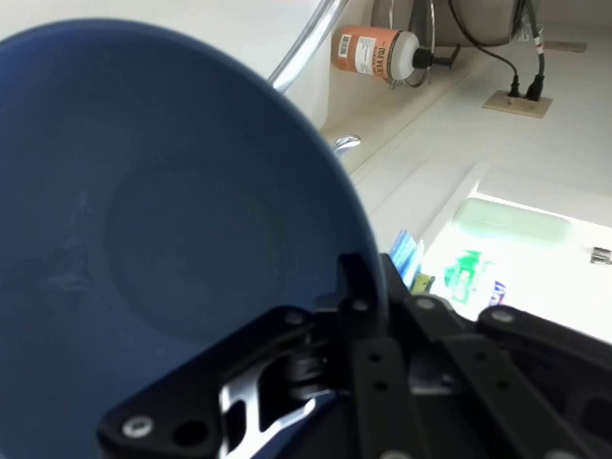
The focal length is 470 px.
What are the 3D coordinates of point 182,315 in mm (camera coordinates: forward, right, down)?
(211, -57, 39)

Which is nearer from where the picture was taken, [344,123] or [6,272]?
[6,272]

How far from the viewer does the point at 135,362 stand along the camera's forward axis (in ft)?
0.67

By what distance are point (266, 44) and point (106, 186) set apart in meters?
0.50

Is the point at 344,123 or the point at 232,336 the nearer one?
the point at 232,336

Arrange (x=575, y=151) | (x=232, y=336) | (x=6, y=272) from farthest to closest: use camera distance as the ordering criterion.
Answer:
(x=575, y=151) > (x=6, y=272) > (x=232, y=336)

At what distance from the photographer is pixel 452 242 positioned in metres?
0.58

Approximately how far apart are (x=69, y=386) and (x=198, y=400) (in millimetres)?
130

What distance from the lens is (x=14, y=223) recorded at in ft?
0.59

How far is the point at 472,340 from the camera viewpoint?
0.11 metres

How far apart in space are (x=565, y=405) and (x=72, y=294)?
0.18 metres

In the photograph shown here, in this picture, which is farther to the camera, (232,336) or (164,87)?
(164,87)

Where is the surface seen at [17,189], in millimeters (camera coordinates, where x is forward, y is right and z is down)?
(176, -112, -16)

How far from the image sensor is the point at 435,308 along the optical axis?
0.13m

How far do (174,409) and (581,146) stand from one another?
928 millimetres

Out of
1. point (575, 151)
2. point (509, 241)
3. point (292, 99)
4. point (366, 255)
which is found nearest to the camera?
point (366, 255)

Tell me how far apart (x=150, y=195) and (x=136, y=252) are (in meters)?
0.03

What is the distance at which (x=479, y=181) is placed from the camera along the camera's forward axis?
2.293 ft

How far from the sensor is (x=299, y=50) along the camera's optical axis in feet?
1.45

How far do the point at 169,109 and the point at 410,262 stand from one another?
0.36 meters

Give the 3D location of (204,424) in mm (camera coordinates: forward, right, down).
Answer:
(87, -19, 37)

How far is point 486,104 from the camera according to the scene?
1.00 metres

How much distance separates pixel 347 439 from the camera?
3.25 inches
